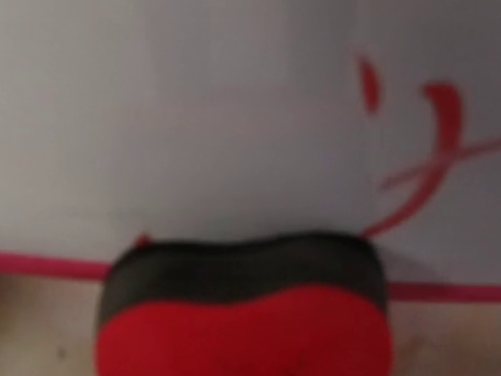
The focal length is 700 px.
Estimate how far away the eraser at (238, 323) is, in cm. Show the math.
True size ≈ 3.5 cm
Edge pixels: (97, 323), (388, 323)
Size in the image = 388 - 97 = 291 px
Depth = focal length * true size / size in the image = 700 * 3.5 / 291 = 8.4 cm
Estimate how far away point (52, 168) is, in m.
0.083
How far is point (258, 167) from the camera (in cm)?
8.1
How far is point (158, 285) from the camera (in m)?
0.081
